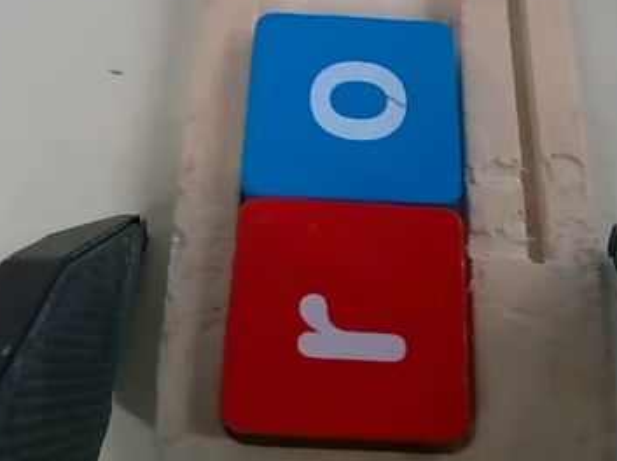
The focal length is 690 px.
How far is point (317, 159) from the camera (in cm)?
9.7
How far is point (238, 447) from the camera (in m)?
0.085
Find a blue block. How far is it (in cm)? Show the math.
Position in the image: (353, 116)
Opposite edges: (249, 104), (459, 113)
Span in the image = sqrt((459 - 249)^2 + (113 - 104)^2) = 210 px
True span ≈ 3.1 cm
Distance = focal length * true span / span in the image = 690 * 3.1 / 210 = 10.2 cm
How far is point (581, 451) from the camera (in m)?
0.089
